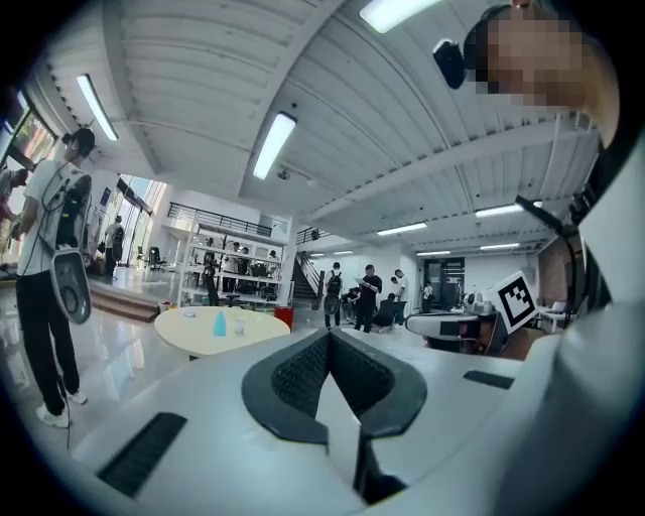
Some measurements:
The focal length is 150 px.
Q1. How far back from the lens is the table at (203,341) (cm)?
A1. 64.2 cm.

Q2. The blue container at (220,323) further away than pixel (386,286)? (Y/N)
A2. N

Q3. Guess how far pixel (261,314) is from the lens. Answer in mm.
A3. It's about 1427 mm away.

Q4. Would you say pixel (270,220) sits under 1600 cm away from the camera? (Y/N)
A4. Y

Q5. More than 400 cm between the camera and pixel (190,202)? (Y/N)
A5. Y

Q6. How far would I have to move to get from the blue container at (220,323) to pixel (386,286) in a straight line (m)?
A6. Approximately 5.290 m.

